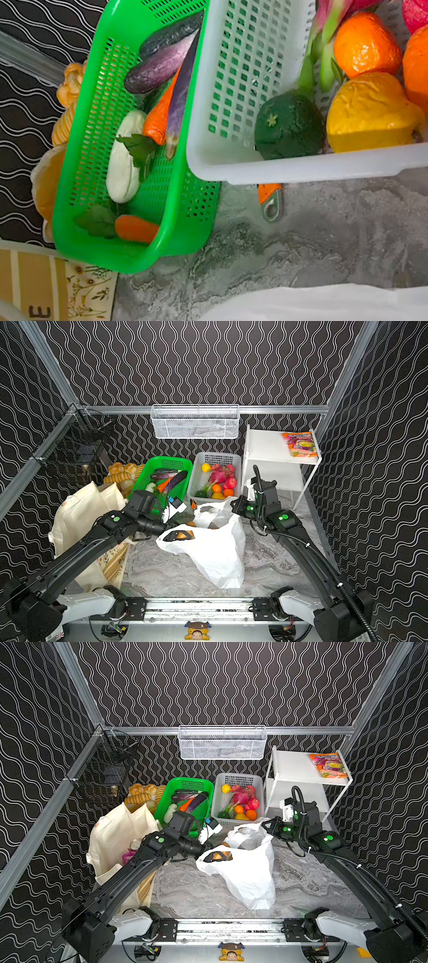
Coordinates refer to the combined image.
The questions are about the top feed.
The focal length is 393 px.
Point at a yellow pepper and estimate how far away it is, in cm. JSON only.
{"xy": [371, 112], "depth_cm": 28.4}
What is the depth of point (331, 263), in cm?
36.6
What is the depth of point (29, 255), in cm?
51.5
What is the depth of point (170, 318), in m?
0.49
